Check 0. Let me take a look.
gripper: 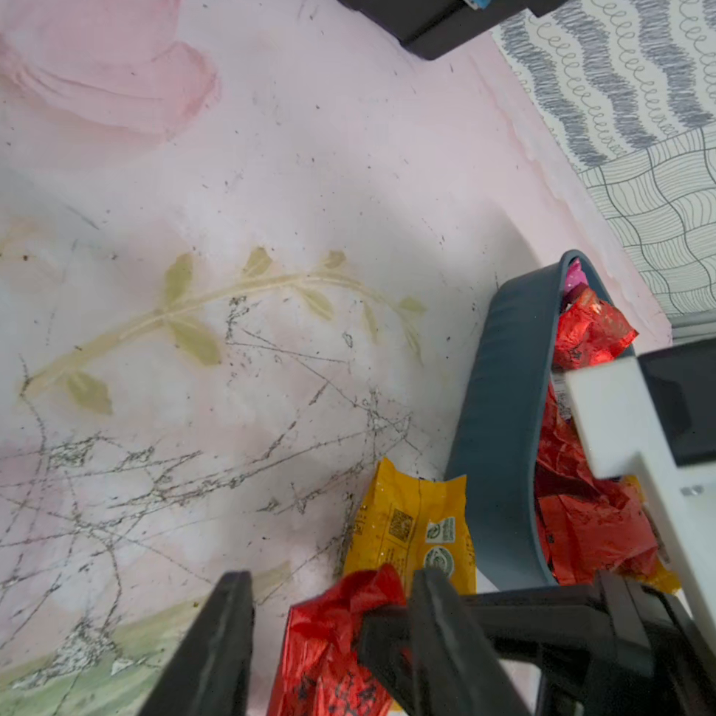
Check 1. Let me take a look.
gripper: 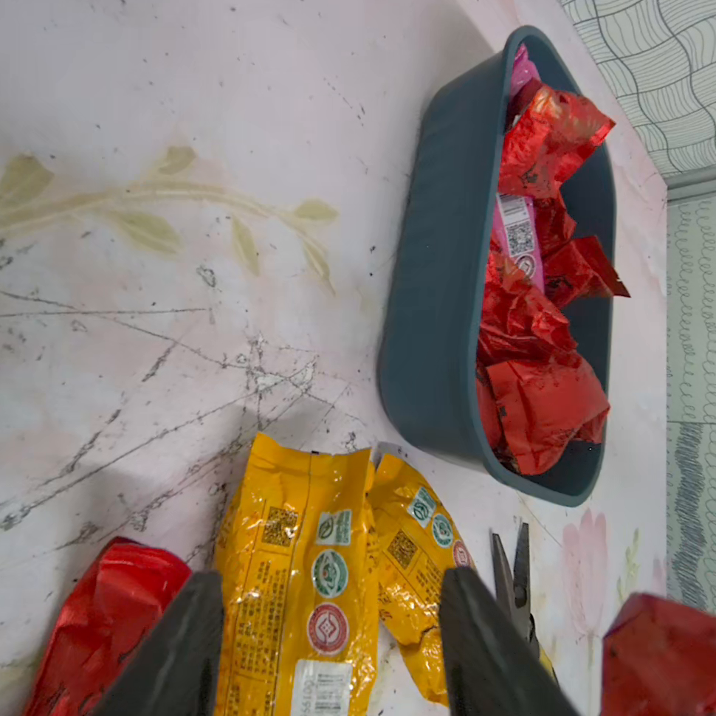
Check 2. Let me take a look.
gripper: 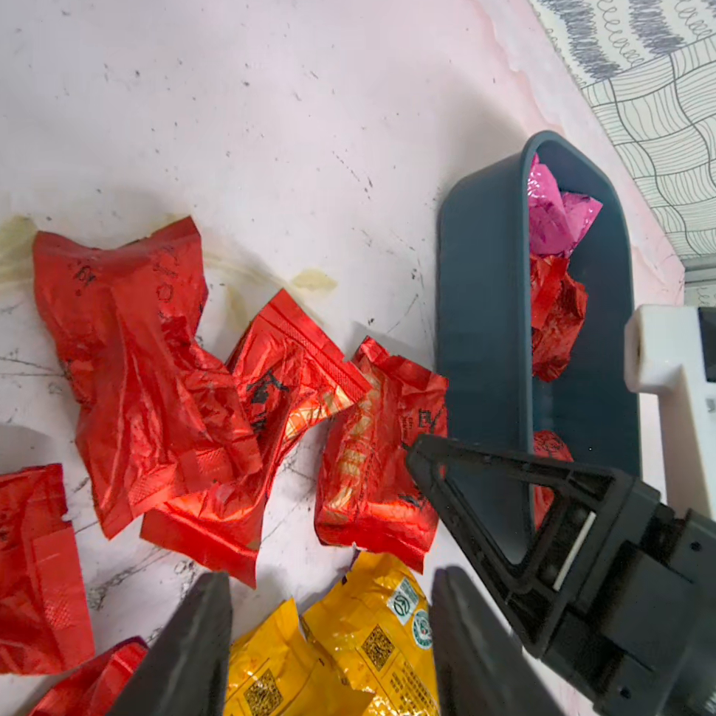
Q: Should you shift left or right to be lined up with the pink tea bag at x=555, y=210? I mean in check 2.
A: Right.
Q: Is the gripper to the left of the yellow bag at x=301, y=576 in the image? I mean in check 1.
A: No.
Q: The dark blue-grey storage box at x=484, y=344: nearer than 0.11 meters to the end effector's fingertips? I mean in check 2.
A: No.
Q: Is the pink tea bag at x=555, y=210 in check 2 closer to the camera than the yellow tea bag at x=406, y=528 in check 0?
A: No.
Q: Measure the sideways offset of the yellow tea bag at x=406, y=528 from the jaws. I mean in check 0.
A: Right 0.037 meters.
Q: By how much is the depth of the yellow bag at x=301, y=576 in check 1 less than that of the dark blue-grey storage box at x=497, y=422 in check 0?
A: 0.127 meters.
